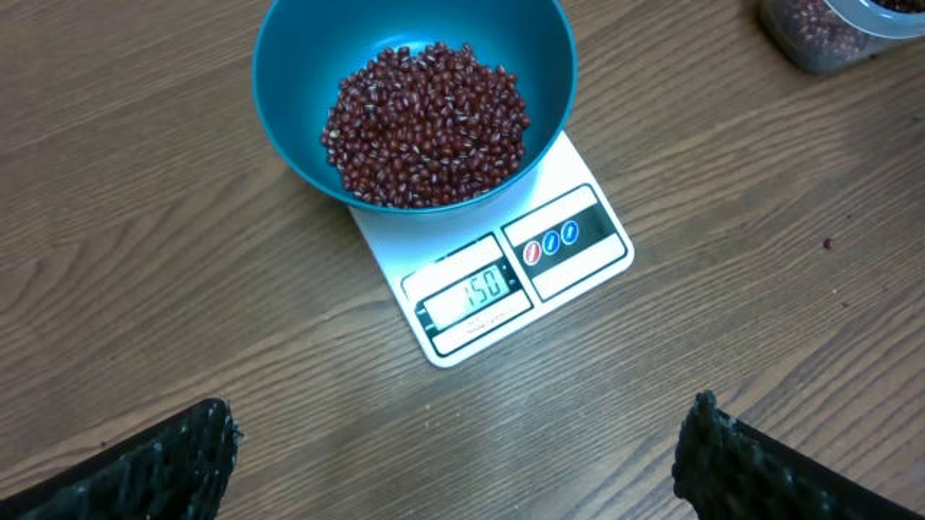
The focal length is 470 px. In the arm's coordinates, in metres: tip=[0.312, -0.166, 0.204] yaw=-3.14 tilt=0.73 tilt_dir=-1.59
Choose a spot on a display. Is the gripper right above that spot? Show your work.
Display: pixel (470, 291)
Where the gripper would land: (454, 404)
Gap right in the image ~ 0.009 m
Gap up in the image ~ 0.069 m
Image right, in the arm's axes = (cos(yaw), sin(yaw)) = (cos(-3.14), sin(-3.14)) = (-1.000, -0.002)
Image up, in the arm's axes = (-sin(yaw), cos(yaw)) = (0.002, -1.000)
Move = gap right * image right + gap up * image up = 0.009 * (-1.000, -0.002) + 0.069 * (0.002, -1.000) = (-0.009, -0.069) m
Goal = tip + move = (0.312, -0.166) + (-0.009, -0.069) = (0.303, -0.235) m
Distance to move = sqrt((-0.009)**2 + (-0.069)**2) = 0.070 m
Lined up (within 0.02 m)? 0.070 >= 0.02, so no
